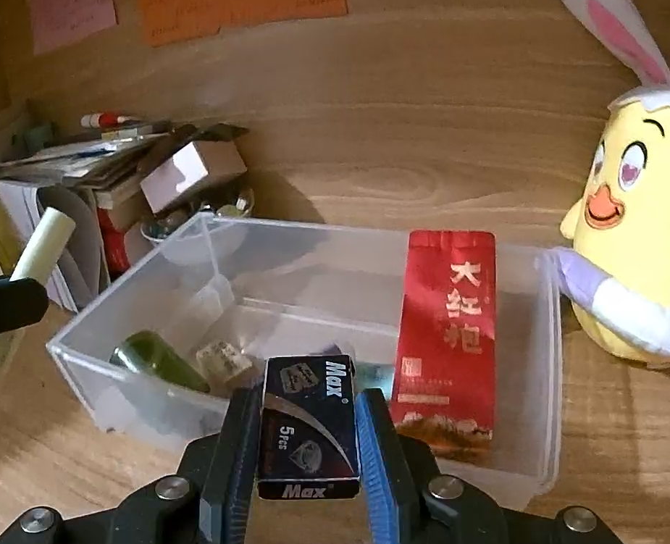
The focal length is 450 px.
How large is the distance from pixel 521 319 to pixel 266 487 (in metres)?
0.229

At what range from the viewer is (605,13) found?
0.754 feet

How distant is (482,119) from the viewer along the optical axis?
1.104 feet

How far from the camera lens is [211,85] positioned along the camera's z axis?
0.388 m

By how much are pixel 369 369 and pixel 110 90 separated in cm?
40.1

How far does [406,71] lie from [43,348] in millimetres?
394

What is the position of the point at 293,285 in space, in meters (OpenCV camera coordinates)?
(-0.031, 0.010, 0.337)

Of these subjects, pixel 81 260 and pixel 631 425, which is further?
pixel 81 260

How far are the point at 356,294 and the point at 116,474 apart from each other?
202 millimetres

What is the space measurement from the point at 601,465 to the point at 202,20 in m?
0.458

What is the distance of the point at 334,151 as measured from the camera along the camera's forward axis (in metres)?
0.391

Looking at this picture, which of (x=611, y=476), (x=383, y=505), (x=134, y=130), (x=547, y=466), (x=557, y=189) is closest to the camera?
(x=383, y=505)

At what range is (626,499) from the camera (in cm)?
17.8

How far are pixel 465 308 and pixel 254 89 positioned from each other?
0.271 m

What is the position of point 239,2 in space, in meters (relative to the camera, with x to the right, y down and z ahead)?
(-0.079, -0.238, 0.336)

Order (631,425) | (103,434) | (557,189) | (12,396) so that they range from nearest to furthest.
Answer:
(631,425), (103,434), (12,396), (557,189)

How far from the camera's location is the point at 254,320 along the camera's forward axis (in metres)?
0.342

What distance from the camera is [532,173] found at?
1.133ft

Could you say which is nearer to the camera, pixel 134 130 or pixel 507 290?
pixel 507 290

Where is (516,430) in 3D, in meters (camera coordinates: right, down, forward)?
(0.105, 0.089, 0.229)

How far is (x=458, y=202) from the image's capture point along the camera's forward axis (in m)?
0.381

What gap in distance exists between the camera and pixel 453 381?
0.724ft

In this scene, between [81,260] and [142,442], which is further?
[81,260]
